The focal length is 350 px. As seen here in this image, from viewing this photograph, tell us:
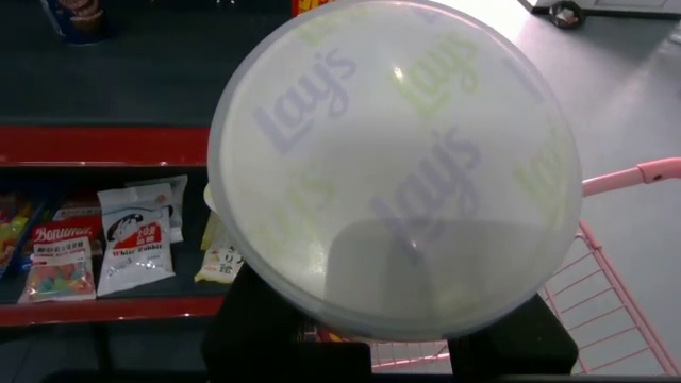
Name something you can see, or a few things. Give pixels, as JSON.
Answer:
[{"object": "fresh can", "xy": [394, 169]}]

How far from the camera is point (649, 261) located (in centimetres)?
140.1

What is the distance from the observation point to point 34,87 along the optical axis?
36.8 cm

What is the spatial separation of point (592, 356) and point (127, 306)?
1350 mm

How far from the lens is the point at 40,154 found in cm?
33.2

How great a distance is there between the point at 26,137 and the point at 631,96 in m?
2.860

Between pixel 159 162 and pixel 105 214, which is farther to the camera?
pixel 105 214

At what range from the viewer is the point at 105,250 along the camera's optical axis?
0.658 metres

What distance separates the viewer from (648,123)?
79.06 inches

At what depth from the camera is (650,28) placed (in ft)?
9.558

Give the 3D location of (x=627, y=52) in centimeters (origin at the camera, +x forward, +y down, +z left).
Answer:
(255.4, -103.2, -213.9)

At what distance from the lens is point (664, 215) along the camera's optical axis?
153.7 cm

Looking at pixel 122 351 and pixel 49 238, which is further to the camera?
pixel 122 351

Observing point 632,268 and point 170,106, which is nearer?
point 170,106

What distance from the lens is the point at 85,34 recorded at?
0.426 m

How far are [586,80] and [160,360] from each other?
8.954 ft

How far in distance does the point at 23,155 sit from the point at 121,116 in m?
0.097

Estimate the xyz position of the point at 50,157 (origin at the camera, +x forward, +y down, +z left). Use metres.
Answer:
(0.333, -0.033, 0.272)
